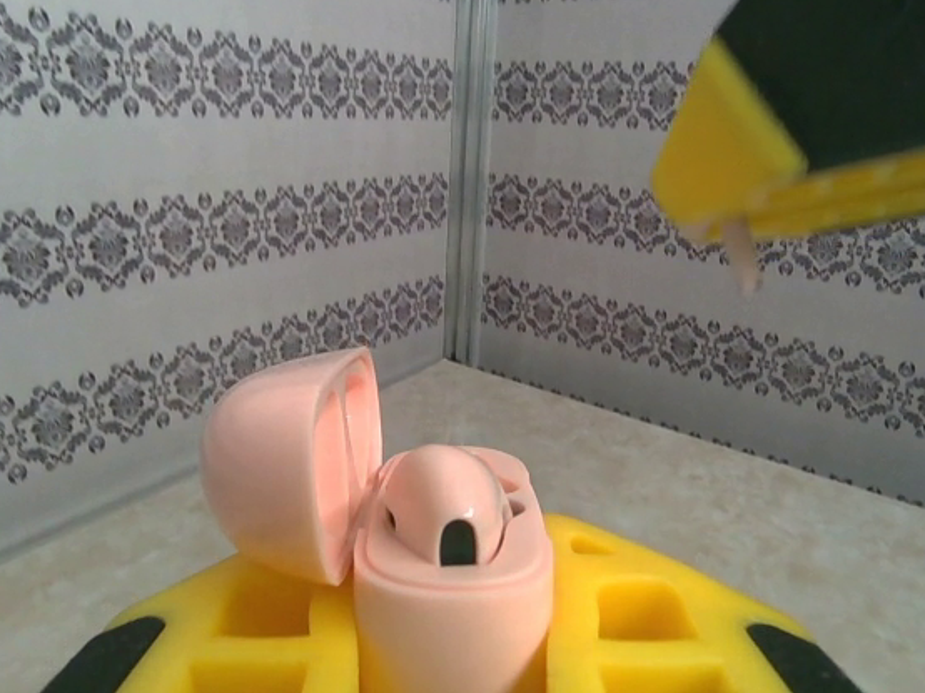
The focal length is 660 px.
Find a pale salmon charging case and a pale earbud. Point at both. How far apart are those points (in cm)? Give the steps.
Pale salmon charging case: pixel (438, 535), depth ≈ 6.4 cm
Pale earbud: pixel (446, 501), depth ≈ 6.5 cm
Offset in the image plane ≈ 0.3 cm
Depth offset = 6.5 - 6.4 = 0.1 cm
Straight-line distance = √(offset in the image plane² + depth offset²) = √(0.3² + 0.1²) = 0.3 cm
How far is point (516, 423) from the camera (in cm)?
69.8
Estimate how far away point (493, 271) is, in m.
0.872
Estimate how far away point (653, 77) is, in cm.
69.5
